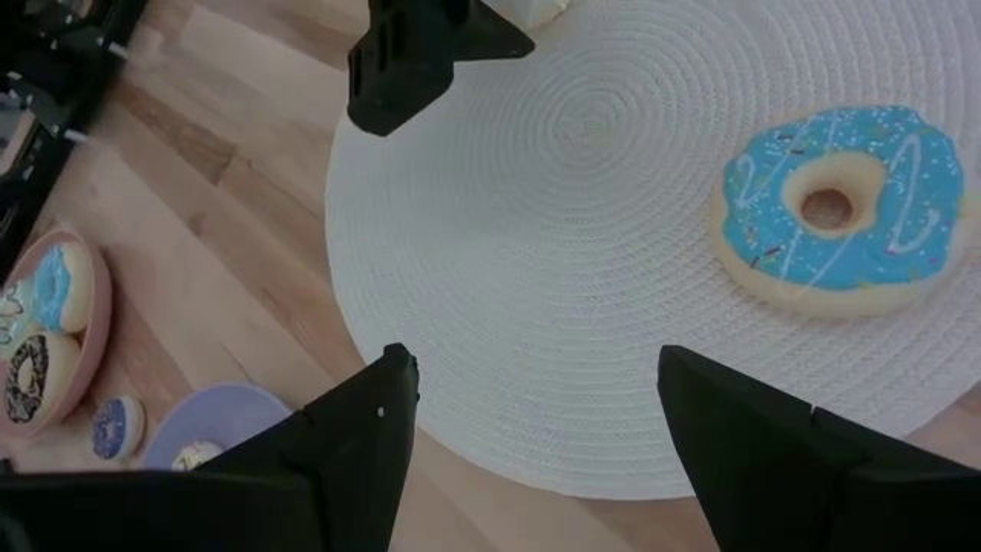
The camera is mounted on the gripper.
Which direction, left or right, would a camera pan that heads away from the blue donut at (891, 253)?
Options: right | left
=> left
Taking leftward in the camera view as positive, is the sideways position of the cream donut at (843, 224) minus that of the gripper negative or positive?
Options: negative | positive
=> negative
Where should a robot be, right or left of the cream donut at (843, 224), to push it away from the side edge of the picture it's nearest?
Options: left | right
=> right
